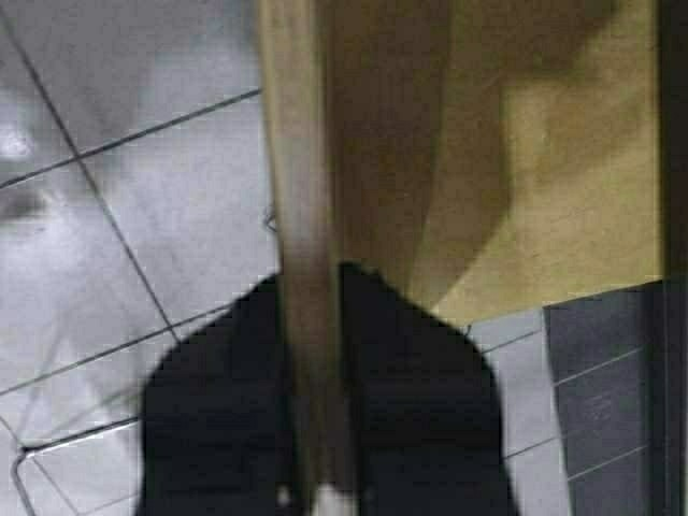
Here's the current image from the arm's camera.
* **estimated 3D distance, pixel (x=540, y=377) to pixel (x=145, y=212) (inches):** 26.3
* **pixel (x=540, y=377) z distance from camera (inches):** 45.0
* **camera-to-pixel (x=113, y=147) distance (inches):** 32.0
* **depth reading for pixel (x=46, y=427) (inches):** 38.6
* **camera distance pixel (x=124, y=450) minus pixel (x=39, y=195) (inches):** 8.2
